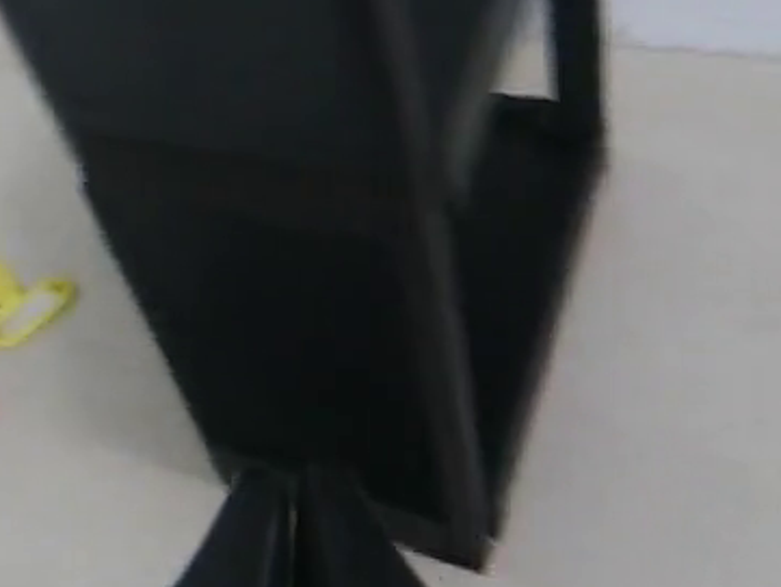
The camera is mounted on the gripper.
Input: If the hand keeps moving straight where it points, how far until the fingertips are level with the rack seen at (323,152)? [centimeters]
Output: 15.5 cm
